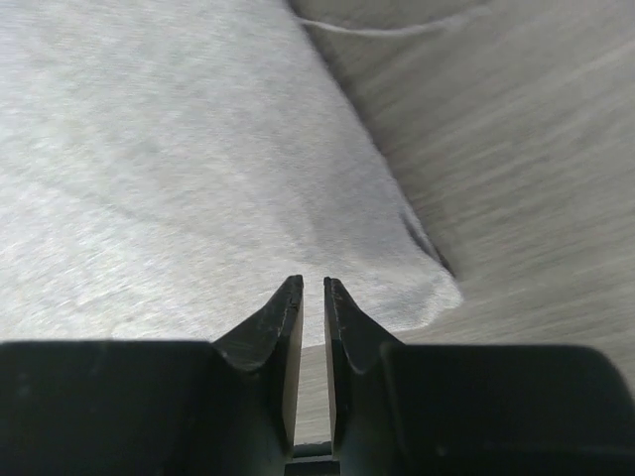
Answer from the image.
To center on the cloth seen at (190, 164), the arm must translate left.
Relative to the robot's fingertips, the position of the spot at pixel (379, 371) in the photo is lower.
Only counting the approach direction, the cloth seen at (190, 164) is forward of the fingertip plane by 4.3 centimeters.
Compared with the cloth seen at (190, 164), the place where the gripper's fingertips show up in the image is lower.
